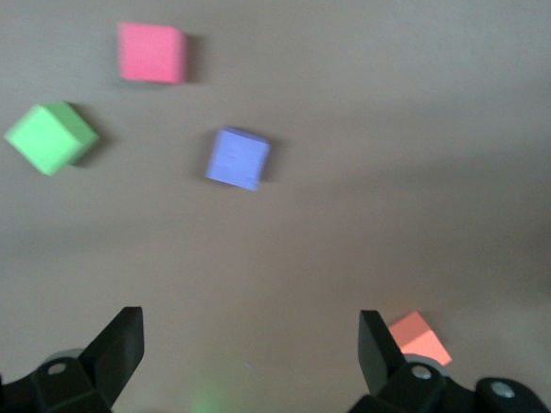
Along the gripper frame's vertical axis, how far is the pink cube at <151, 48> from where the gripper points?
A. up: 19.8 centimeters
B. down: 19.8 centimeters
A

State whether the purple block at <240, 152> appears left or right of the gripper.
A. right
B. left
B

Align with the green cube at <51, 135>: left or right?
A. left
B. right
A

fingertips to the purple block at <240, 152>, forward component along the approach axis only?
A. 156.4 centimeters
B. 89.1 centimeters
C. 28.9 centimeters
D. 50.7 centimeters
C

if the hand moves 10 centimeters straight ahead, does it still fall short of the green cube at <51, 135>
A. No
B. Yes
B

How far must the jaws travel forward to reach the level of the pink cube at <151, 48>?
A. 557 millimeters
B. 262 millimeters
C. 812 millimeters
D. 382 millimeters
B

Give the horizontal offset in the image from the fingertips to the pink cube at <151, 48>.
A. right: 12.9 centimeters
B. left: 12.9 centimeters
B

